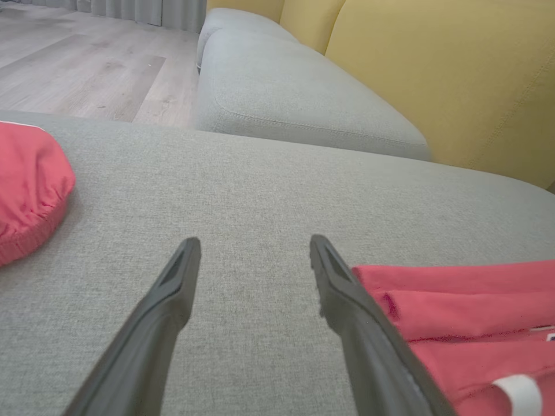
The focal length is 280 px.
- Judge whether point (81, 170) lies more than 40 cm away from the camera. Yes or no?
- no
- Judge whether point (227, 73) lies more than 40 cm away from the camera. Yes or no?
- yes
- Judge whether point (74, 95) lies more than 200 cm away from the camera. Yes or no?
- no
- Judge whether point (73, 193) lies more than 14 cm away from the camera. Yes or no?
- yes
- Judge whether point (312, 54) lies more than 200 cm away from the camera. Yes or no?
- no
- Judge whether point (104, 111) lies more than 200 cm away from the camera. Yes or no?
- no
